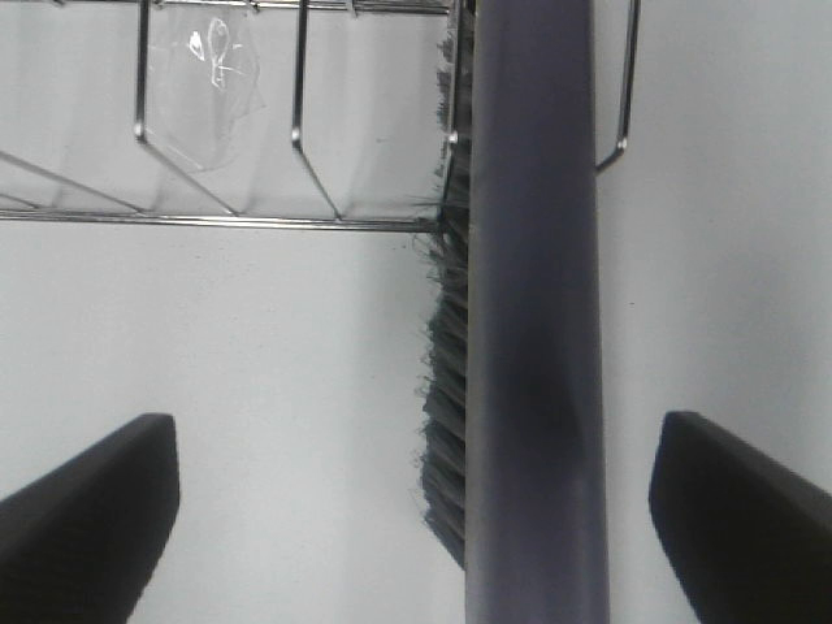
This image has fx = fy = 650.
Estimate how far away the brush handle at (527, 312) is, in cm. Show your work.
Actual size ≈ 3.1 cm
Endpoints: (469, 312), (598, 312)
Size in the image = 598 - 469 = 129 px
Depth = focal length · actual size / size in the image = 650 · 3.1 / 129 = 15.6 cm
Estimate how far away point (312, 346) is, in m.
0.257
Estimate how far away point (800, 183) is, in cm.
25.7
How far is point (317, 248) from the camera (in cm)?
25.7
